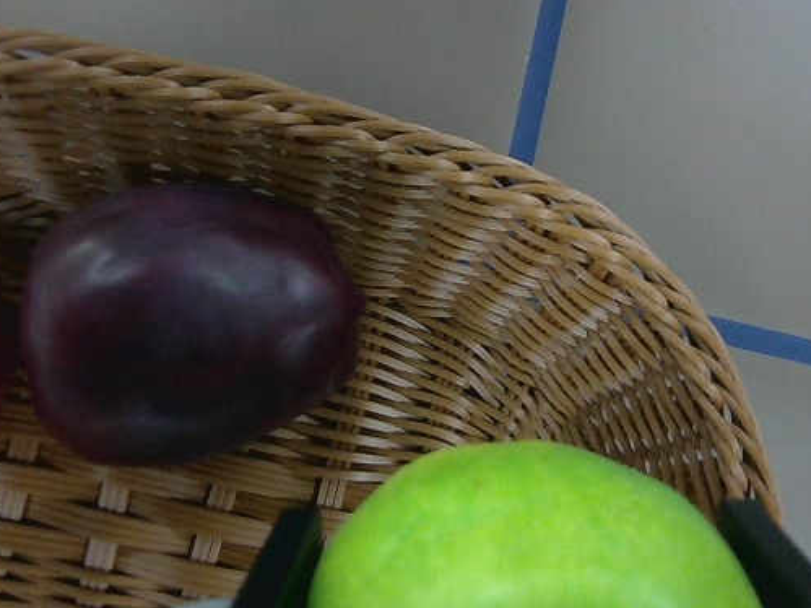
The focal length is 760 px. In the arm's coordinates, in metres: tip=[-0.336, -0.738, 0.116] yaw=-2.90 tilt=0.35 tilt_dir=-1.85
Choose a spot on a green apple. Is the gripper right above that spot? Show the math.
Green apple: pixel (538, 540)
Where the gripper would land: (516, 530)
Gap right in the picture ≈ -0.005 m, after correcting for the viewing angle (in raw pixels, the point is right of the landing spot)
Gap up in the picture ≈ 0.003 m
Picture right, in the arm's axes = (cos(yaw), sin(yaw)) = (cos(-2.90), sin(-2.90)) = (-0.971, -0.239)
Picture up, in the arm's axes = (-sin(yaw), cos(yaw)) = (0.239, -0.971)
Move = gap right × picture right + gap up × picture up = -0.005 × (-0.971, -0.239) + 0.003 × (0.239, -0.971) = (0.006, -0.002) m
Target = tip + move = (-0.336, -0.738) + (0.006, -0.002) = (-0.330, -0.740) m
Length of the move = √(0.006² + (-0.002)²) = 0.006 m
Lined up (within 0.02 m)? 0.006 < 0.02, so yes
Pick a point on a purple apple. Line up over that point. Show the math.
Purple apple: pixel (182, 324)
Where the gripper would land: (516, 530)
Gap right in the picture ≈ -0.077 m
Gap up in the picture ≈ 0.048 m
Picture right, in the arm's axes = (cos(yaw), sin(yaw)) = (cos(-2.90), sin(-2.90)) = (-0.971, -0.239)
Picture up, in the arm's axes = (-sin(yaw), cos(yaw)) = (0.239, -0.971)
Move = gap right × picture right + gap up × picture up = -0.077 × (-0.971, -0.239) + 0.048 × (0.239, -0.971) = (0.086, -0.028) m
Target = tip + move = (-0.336, -0.738) + (0.086, -0.028) = (-0.250, -0.766) m
Length of the move = √(0.086² + (-0.028)²) = 0.090 m
Lined up before the move (within 0.02 m)? 0.090 ≥ 0.02, so no
